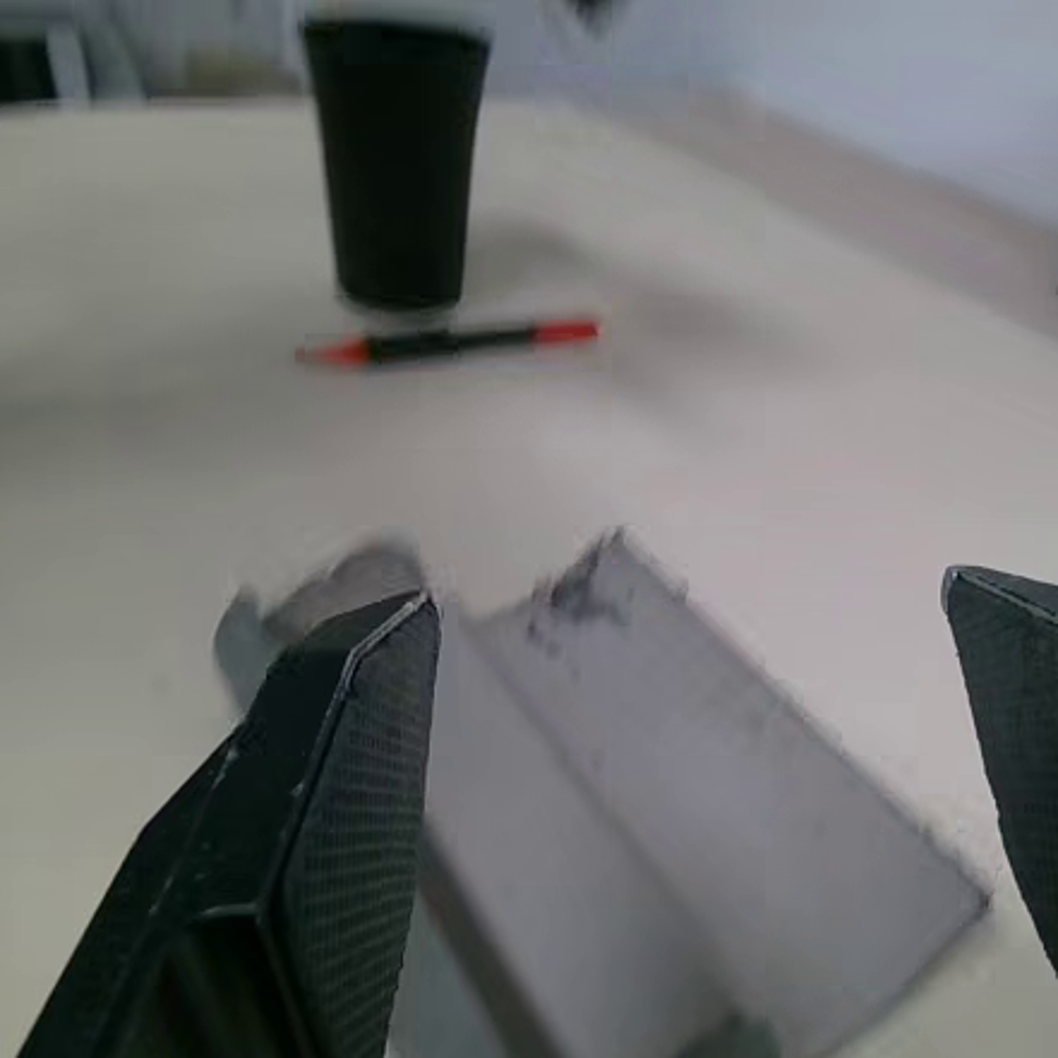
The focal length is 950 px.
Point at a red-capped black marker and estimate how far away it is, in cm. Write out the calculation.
Pixel: (452, 341)
Edges: (298, 359), (601, 324)
Apparent size = sqrt((601 - 298)^2 + (359 - 324)^2) = 305 px
Real size ≈ 13.9 cm
Distance = focal length * real size / apparent size = 950 * 13.9 / 305 = 43.3 cm
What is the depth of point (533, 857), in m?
0.211
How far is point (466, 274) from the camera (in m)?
0.492
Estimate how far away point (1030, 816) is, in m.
0.083
